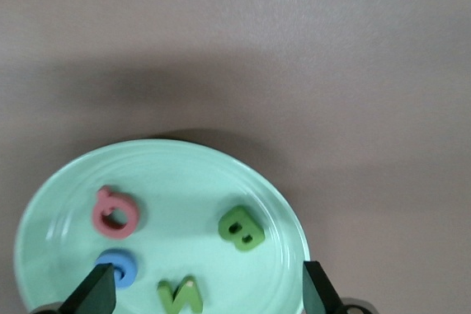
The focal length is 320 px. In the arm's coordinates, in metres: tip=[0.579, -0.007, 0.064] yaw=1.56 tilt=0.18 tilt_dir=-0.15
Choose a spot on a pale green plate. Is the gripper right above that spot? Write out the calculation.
Pale green plate: pixel (160, 236)
Where the gripper would land: (215, 209)
Error right in the image ≈ -0.041 m
Error up in the image ≈ -0.023 m
Image right, in the arm's axes = (cos(yaw), sin(yaw)) = (cos(1.56), sin(1.56)) = (0.011, 1.000)
Image up, in the arm's axes = (-sin(yaw), cos(yaw)) = (-1.000, 0.011)
Move = error right × image right + error up × image up = -0.041 × (0.011, 1.000) + (-0.023) × (-1.000, 0.011) = (0.023, -0.041) m
Goal = tip + move = (0.579, -0.007) + (0.023, -0.041) = (0.602, -0.048) m
Distance to move = √(0.023² + (-0.041)²) = 0.047 m
Lined up (within 0.02 m)? 0.047 ≥ 0.02, so no
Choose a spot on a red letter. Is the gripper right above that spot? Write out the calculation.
Red letter: pixel (115, 212)
Where the gripper would land: (215, 209)
Error right in the image ≈ -0.071 m
Error up in the image ≈ -0.002 m
Image right, in the arm's axes = (cos(yaw), sin(yaw)) = (cos(1.56), sin(1.56)) = (0.011, 1.000)
Image up, in the arm's axes = (-sin(yaw), cos(yaw)) = (-1.000, 0.011)
Move = error right × image right + error up × image up = -0.071 × (0.011, 1.000) + (-0.002) × (-1.000, 0.011) = (0.001, -0.071) m
Goal = tip + move = (0.579, -0.007) + (0.001, -0.071) = (0.580, -0.078) m
Distance to move = √(0.001² + (-0.071)²) = 0.071 m
Lined up (within 0.02 m)? 0.071 ≥ 0.02, so no
